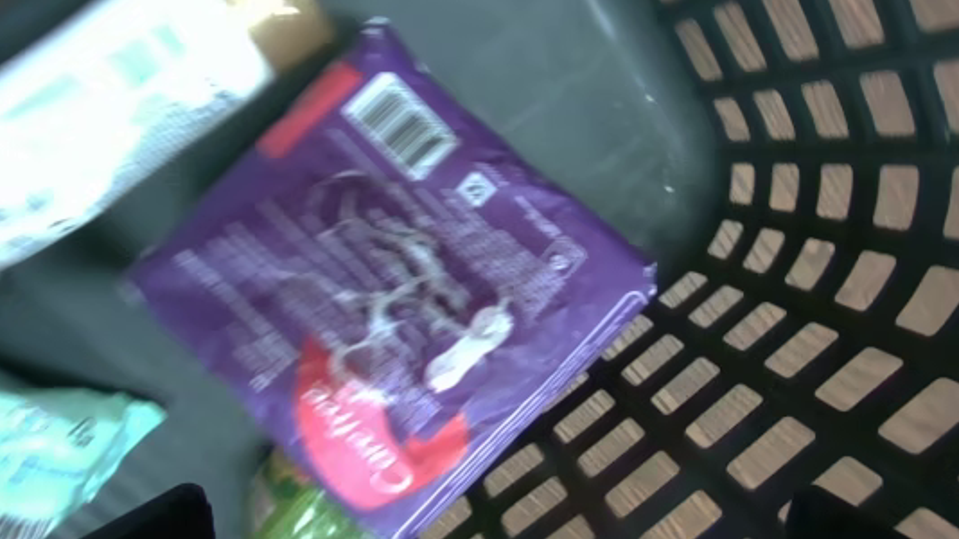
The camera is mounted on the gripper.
Operator: To shift the view from the purple packet at (x=395, y=327) toward the white tube at (x=56, y=110), should the camera pan left or right?
Robot: Left
Operator: If this image were shown on a transparent display and viewed from its front, is the purple packet at (x=395, y=327) to the right or left of the white tube at (x=56, y=110)?
Robot: Right
